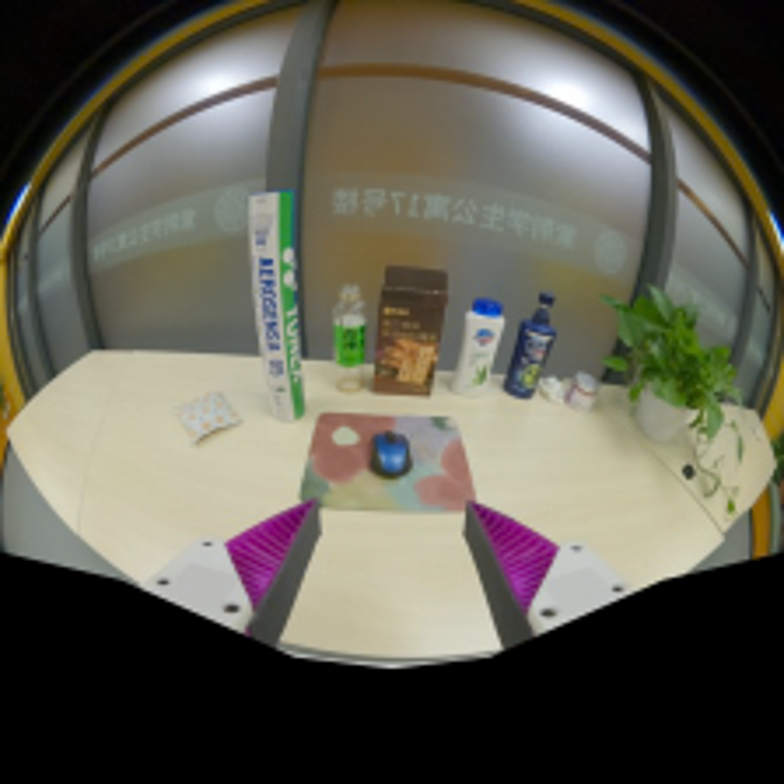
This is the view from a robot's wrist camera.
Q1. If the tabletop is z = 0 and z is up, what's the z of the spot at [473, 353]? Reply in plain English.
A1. It's 10.2 cm up.

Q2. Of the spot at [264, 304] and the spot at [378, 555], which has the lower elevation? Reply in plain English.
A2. It's the spot at [378, 555].

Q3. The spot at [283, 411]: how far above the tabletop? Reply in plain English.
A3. It's 2.4 cm up.

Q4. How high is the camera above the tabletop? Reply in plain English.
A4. It's 36.9 cm up.

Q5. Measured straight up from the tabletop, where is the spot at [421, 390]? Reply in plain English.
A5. Its height is 1.6 cm.

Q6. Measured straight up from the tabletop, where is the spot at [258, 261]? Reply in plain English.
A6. It's 28.7 cm up.

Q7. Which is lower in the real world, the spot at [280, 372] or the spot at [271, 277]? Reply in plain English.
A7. The spot at [280, 372] is lower.

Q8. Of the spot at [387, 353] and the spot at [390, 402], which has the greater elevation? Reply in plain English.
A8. The spot at [387, 353] is higher.

